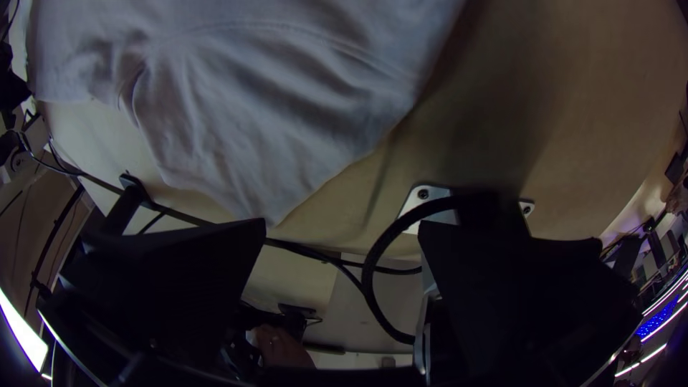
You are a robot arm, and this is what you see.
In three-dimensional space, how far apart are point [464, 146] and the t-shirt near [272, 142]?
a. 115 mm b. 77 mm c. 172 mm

a. 115 mm

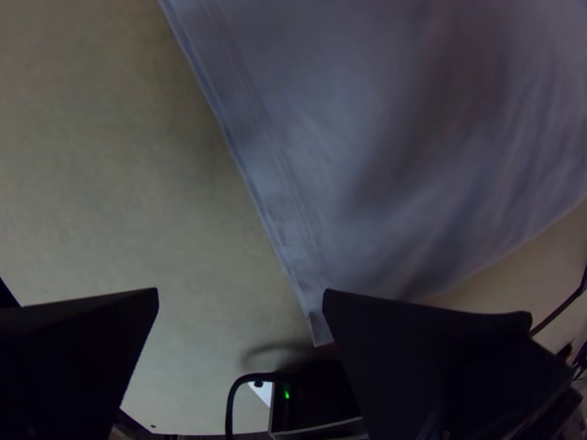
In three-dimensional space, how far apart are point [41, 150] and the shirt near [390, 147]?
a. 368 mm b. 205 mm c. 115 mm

b. 205 mm

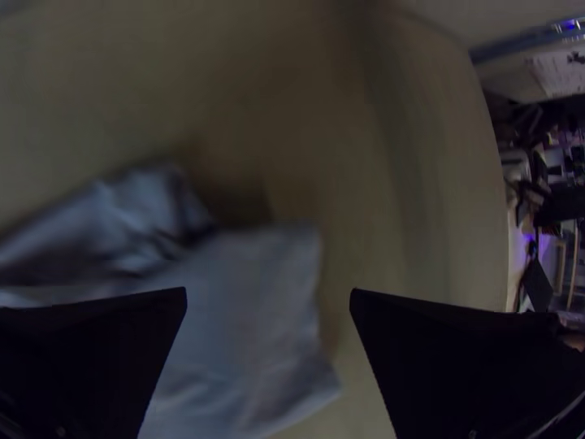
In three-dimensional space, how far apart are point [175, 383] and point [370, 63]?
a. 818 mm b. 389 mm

b. 389 mm

